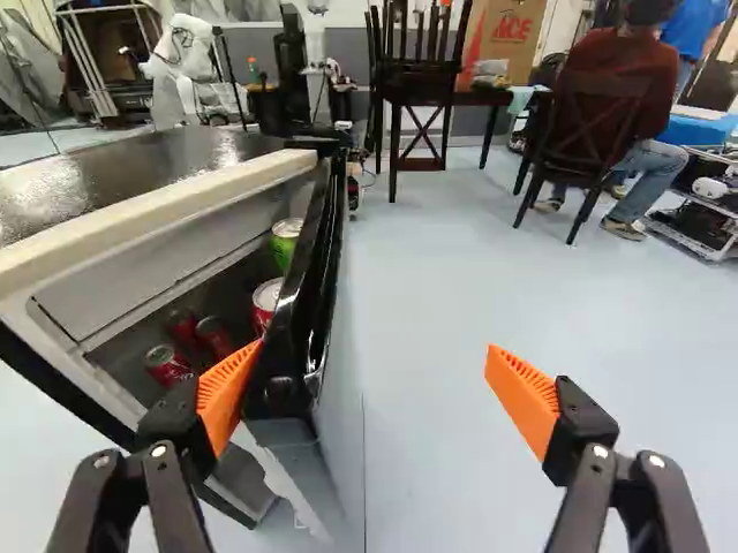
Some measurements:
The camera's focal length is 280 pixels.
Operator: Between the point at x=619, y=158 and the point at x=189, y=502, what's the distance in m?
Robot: 2.094
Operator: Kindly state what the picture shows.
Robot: The picture shows a gripper beside a small open refrigerator containing drink cans, in a room with furniture, equipment and people in the background.
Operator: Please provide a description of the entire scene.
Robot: Two gripper fingers with orange tips extend into view in front of a partly open appliance that holds beverage cans. Behind it is a room with a pale floor, dark wooden chairs and a table. Two people are visible toward the right, along with assorted equipment in the background.
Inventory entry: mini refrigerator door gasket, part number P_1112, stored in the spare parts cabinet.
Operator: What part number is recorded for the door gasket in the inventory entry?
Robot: P_1112
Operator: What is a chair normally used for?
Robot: Sitting
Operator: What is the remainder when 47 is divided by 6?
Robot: The remainder is 5.
